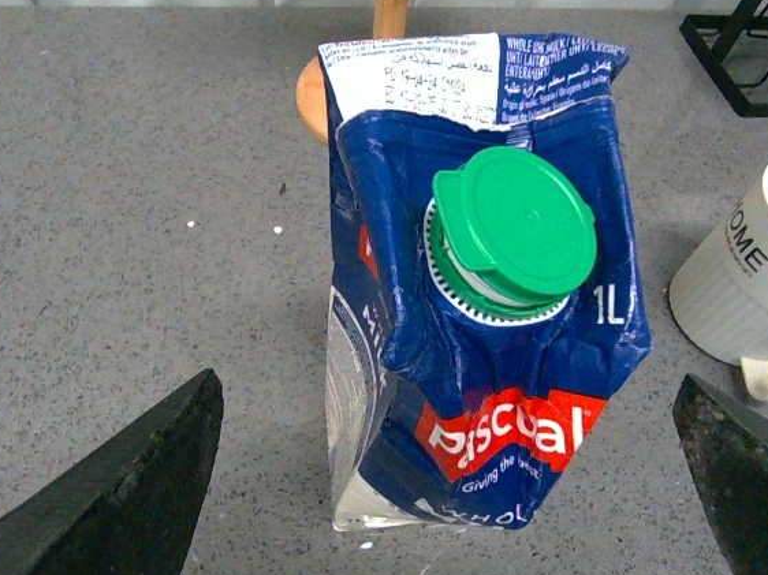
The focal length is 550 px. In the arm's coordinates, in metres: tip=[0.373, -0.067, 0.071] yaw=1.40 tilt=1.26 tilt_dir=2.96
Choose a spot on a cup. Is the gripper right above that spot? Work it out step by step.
Cup: pixel (752, 295)
Where the gripper would land: (449, 392)
Offset right in the picture ≈ 0.172 m
Offset up in the picture ≈ 0.126 m
Picture right, in the arm's axes = (cos(yaw), sin(yaw)) = (cos(1.40), sin(1.40)) = (0.170, 0.985)
Picture up, in the arm's axes = (-sin(yaw), cos(yaw)) = (-0.985, 0.170)
Move = offset right · picture right + offset up · picture up = 0.172 · (0.170, 0.985) + 0.126 · (-0.985, 0.170) = (-0.095, 0.191) m
New position = tip + move = (0.373, -0.067) + (-0.095, 0.191) = (0.278, 0.124) m
Distance to move = √((-0.095)² + 0.191²) = 0.213 m
Lined up (within 0.02 m)? 0.213 ≥ 0.02, so no
